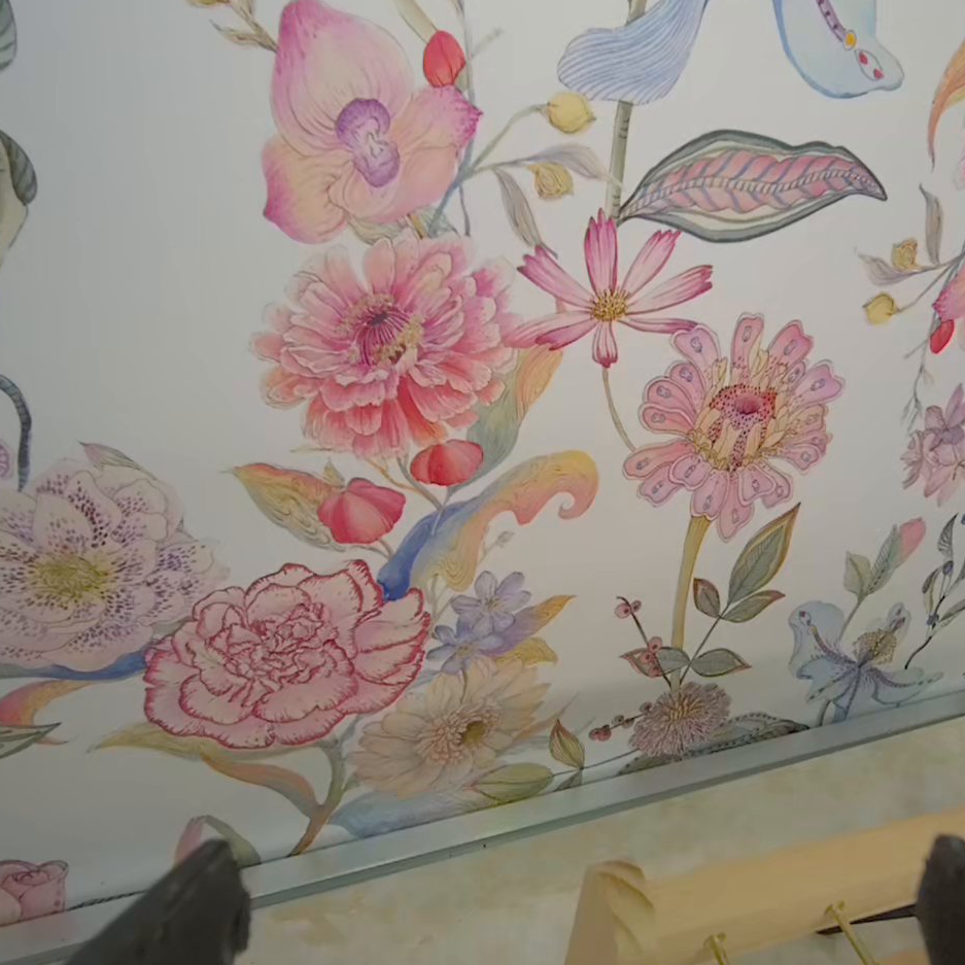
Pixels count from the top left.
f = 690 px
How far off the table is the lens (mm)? 447
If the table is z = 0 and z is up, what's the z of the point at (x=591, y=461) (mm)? 268
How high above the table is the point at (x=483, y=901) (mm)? 0
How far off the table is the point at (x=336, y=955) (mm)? 0
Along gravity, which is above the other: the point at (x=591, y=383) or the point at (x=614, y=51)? point at (x=614, y=51)
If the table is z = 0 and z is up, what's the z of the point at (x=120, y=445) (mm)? 291
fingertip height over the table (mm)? 358
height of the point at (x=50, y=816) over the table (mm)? 67
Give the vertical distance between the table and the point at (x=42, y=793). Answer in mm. 86
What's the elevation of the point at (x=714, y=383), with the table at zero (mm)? 312
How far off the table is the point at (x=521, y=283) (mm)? 365
